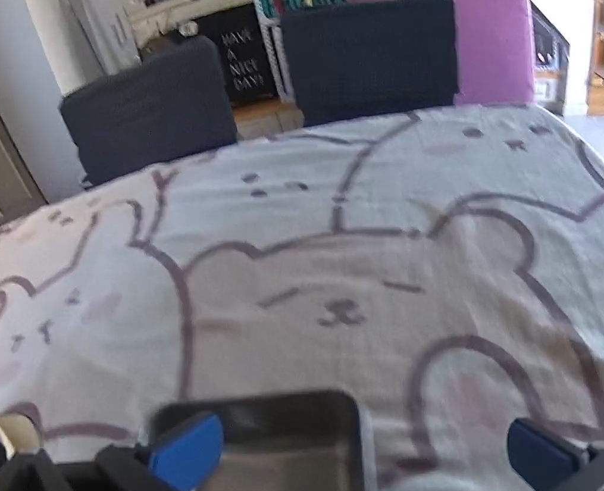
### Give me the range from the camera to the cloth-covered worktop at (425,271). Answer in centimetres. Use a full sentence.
From the lens, the cloth-covered worktop at (425,271) is about 35.7 centimetres away.

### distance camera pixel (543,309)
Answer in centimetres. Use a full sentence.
Along the camera's viewing axis, pixel (543,309) is 29.7 centimetres out.

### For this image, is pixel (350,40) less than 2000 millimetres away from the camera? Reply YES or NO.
YES

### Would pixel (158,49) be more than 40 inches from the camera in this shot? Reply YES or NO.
YES

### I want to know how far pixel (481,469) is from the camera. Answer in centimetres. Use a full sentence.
The z-distance from the camera to pixel (481,469) is 22.2 centimetres.

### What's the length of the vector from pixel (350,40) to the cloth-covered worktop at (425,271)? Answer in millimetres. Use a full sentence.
A string stretched from pixel (350,40) to the cloth-covered worktop at (425,271) would measure 735 millimetres.

